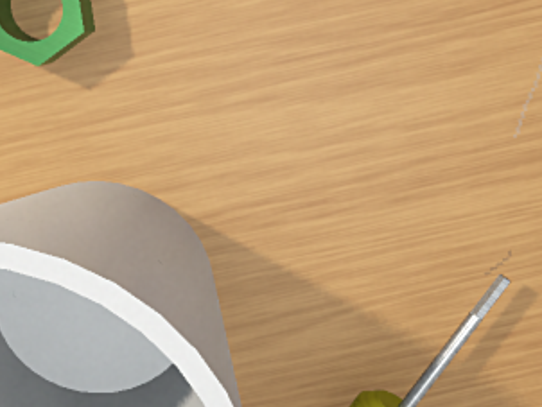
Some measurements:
Camera distance of the spot at x=512, y=199? approximately 16.5 centimetres
What is the depth value of the cup @ x=40, y=363? approximately 16.9 centimetres
What's the distance to the nut @ x=0, y=15 from the camera position? approximately 14.8 centimetres
What is the true 3D distance from the nut @ x=0, y=15 to the cup @ x=40, y=363? approximately 7.3 centimetres
